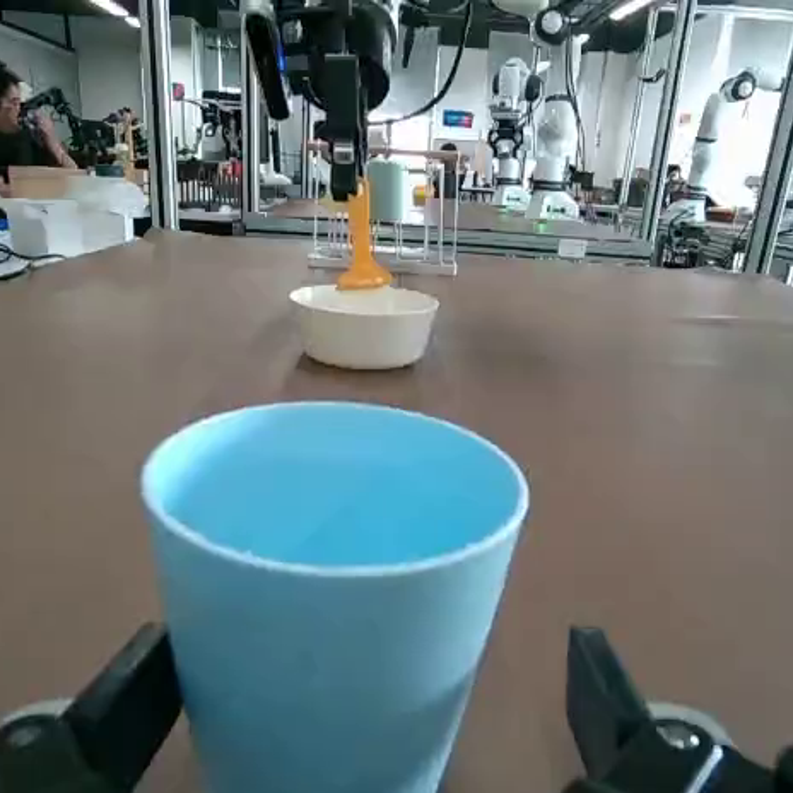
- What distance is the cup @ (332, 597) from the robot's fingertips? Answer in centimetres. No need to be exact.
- From the end effector fingertips to the cup @ (332, 597) it is 6 centimetres.
